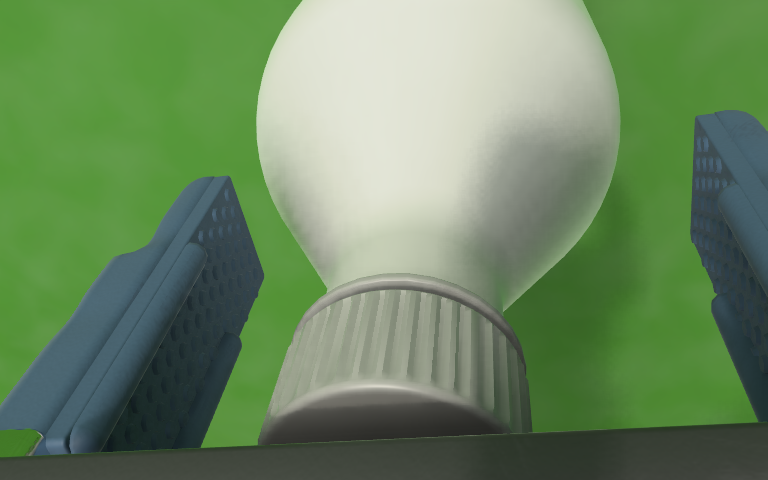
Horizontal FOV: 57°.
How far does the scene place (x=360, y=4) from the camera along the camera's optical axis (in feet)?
0.468

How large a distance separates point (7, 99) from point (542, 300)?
0.318 meters

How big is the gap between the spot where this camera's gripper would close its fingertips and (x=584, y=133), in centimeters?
3.0

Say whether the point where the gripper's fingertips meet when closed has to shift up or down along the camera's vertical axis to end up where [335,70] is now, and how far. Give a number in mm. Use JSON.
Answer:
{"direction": "up", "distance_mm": 25}

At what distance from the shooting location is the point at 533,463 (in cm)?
6.3

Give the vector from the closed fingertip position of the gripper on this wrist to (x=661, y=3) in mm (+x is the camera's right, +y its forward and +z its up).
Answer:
(109, 166, 99)

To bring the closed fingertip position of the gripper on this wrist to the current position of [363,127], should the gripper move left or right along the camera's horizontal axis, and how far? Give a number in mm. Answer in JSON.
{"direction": "left", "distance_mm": 19}

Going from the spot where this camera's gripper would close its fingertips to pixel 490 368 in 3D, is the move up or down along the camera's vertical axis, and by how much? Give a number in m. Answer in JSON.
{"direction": "down", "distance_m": 0.024}

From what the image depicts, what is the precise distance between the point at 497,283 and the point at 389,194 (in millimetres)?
23

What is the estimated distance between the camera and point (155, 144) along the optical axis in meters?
0.387

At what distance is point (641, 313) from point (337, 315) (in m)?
0.357

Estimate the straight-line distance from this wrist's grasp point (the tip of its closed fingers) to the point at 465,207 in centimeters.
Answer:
3.5

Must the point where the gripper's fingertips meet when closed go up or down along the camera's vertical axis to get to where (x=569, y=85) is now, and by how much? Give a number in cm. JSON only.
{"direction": "up", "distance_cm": 2.3}

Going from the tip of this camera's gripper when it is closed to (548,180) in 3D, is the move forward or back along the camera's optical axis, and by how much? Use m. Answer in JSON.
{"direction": "back", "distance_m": 0.020}

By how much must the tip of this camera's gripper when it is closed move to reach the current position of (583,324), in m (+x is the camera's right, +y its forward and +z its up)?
(0.103, 0.269, -0.058)

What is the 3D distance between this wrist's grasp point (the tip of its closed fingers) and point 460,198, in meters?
0.035

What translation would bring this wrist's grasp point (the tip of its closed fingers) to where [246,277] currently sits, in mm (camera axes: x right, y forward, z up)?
(-46, 5, -16)

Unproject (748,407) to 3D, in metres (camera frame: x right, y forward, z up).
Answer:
(0.228, 0.443, -0.105)

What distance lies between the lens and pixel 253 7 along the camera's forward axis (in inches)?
13.40

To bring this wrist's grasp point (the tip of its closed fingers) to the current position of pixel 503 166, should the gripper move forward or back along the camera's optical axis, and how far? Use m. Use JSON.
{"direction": "back", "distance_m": 0.028}
